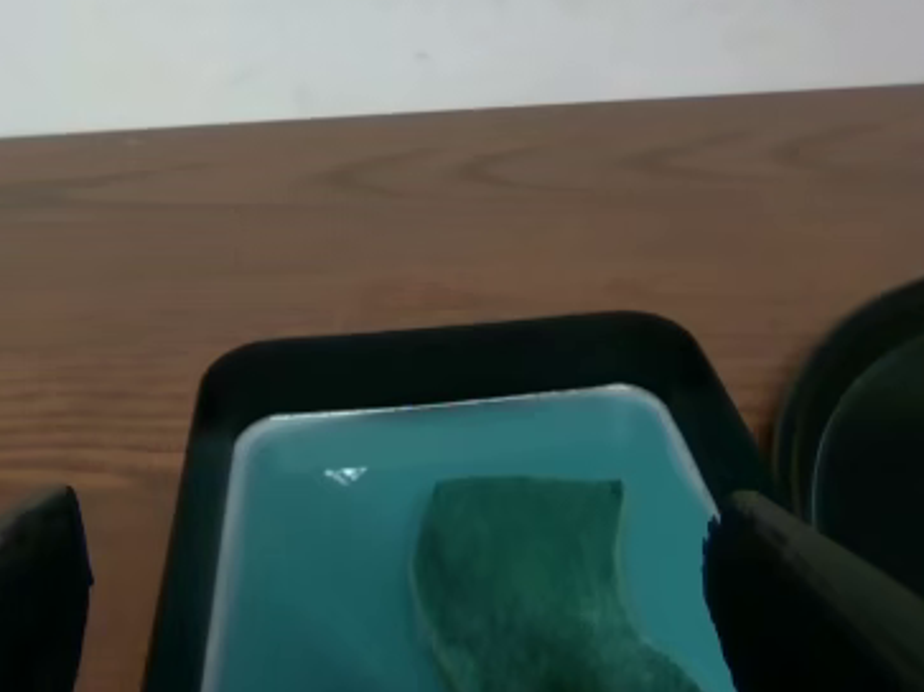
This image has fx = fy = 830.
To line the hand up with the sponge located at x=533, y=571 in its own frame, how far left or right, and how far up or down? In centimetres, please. Right 4.0 centimetres and down 12.1 centimetres
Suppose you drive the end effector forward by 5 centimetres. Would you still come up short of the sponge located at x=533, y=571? Yes
